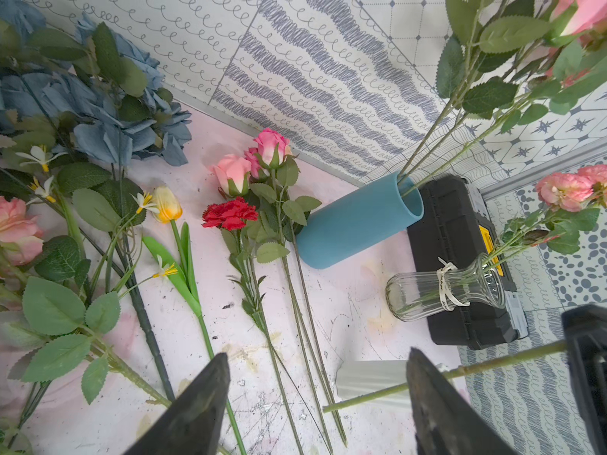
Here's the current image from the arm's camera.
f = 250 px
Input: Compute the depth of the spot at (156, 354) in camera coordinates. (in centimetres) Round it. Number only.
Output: 29
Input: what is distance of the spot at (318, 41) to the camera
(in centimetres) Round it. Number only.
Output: 38
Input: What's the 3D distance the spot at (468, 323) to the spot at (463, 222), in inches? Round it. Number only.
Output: 9
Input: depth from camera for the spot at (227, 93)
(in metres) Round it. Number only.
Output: 0.45
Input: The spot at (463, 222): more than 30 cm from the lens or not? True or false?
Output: true
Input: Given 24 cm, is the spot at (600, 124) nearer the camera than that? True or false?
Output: false
